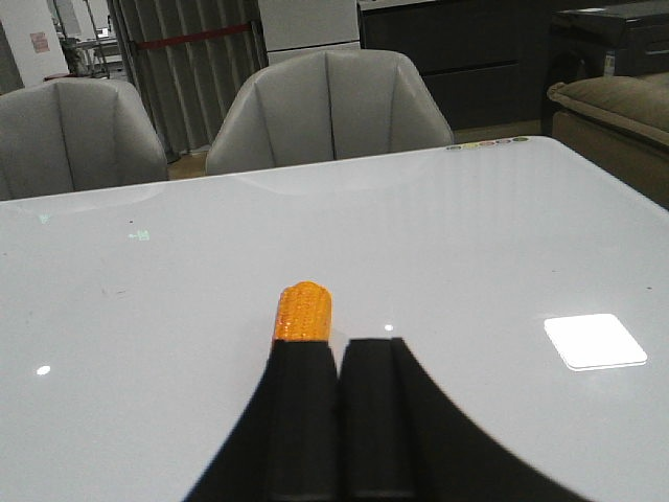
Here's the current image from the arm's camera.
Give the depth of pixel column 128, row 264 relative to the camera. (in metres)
about 0.62 m
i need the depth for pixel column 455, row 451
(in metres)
about 0.08 m
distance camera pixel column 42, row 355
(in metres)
about 0.47 m
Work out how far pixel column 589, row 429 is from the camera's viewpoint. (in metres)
about 0.32 m
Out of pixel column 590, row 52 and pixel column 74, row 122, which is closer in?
pixel column 74, row 122
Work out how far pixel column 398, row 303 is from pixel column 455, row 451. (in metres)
about 0.39 m
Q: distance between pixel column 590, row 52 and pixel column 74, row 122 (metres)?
about 1.64 m
